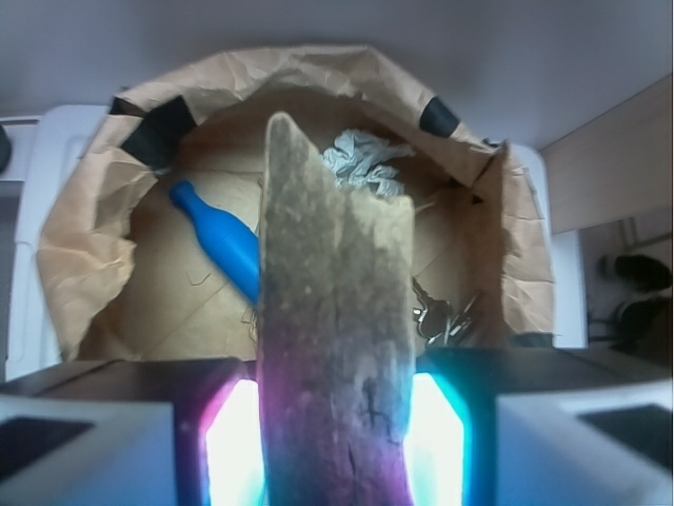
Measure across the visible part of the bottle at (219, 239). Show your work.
Physical size ≈ 2.9 cm
Opposite edges: (206, 252), (241, 221)
Apparent size = √((241 − 206)² + (252 − 221)²) = 47 px
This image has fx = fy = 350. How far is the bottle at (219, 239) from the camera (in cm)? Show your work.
Depth = focal length × physical size ÷ apparent size = 350 × 2.9 ÷ 47 = 21.6 cm
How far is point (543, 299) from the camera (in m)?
0.167
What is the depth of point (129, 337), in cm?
22.3
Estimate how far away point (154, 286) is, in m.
0.230
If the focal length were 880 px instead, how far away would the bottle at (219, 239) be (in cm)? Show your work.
Depth = focal length × physical size ÷ apparent size = 880 × 2.9 ÷ 47 = 54.3 cm
